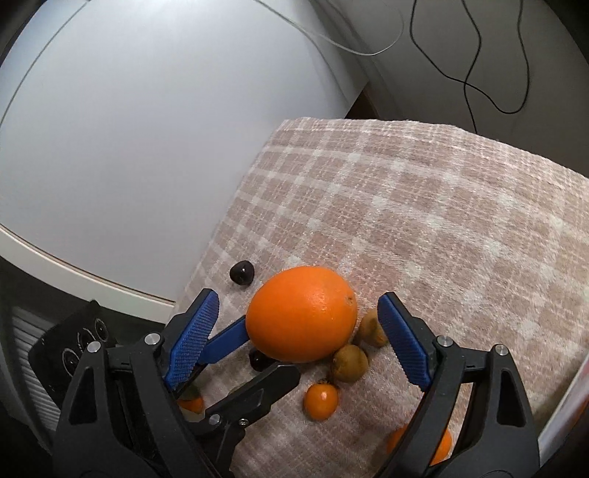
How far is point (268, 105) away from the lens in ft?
1.062

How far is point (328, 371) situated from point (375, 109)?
1.998ft

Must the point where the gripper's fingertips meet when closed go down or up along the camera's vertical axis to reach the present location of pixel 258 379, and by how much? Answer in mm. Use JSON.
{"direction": "down", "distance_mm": 34}

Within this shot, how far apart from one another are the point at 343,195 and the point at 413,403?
176 millimetres

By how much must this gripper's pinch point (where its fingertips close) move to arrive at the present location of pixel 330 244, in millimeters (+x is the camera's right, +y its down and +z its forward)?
(28, -26, 59)

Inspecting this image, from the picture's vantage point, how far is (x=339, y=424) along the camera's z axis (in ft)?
0.384

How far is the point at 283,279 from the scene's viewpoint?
138 millimetres

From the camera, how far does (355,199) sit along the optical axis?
0.621ft

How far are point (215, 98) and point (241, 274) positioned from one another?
0.245 m

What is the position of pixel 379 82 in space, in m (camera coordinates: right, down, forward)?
(0.197, -0.356, 0.425)

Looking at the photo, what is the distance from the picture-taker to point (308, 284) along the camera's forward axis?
129 millimetres

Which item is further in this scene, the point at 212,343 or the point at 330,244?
the point at 330,244

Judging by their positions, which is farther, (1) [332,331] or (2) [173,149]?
(2) [173,149]

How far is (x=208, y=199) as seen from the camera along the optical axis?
1.042 ft

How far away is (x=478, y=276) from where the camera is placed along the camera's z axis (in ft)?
0.356

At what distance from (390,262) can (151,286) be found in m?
0.332

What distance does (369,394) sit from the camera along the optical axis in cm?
11.9

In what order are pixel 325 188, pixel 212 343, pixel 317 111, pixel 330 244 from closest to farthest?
pixel 212 343 → pixel 330 244 → pixel 325 188 → pixel 317 111

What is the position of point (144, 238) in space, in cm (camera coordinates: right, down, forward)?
(-21.3, 0.8, 26.8)

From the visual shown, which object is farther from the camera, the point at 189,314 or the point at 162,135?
the point at 162,135

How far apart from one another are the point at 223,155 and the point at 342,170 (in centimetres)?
18.9

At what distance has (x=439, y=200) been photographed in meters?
0.143

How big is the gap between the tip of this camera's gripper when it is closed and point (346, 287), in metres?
0.030

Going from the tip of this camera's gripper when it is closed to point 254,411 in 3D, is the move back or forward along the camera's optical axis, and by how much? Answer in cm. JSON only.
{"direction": "back", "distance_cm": 5.1}

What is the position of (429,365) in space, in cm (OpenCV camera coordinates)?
(4.6, 4.6, 5.8)

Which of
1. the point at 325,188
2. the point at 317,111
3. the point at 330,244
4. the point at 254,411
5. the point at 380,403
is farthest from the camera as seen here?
the point at 317,111

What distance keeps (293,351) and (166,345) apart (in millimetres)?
79
